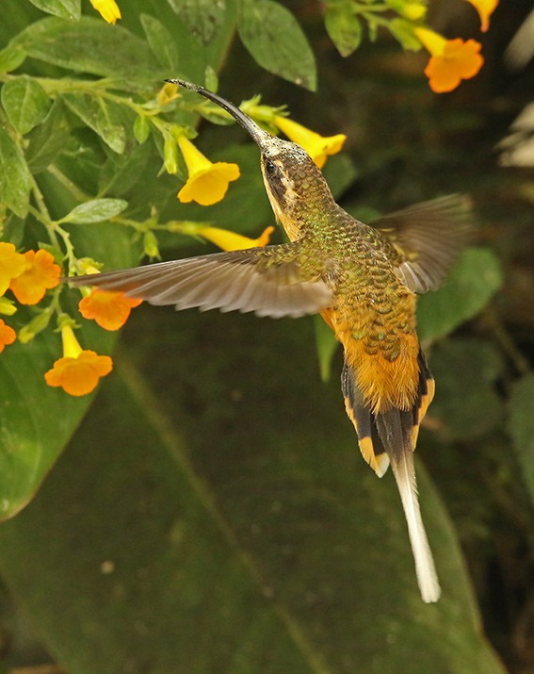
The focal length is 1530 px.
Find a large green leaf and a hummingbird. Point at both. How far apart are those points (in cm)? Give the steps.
Large green leaf: at (90, 49), depth ≈ 38.4 cm
Hummingbird: at (340, 294), depth ≈ 40.2 cm
Gap in the image plane ≈ 8.8 cm
Depth gap = 40.2 − 38.4 = 1.8 cm
Straight-line distance = √(gap in the image plane² + depth gap²) = √(8.8² + 1.8²) = 9.0 cm
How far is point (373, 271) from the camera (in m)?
0.406
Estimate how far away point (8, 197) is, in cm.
36.3
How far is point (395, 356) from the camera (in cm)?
40.9
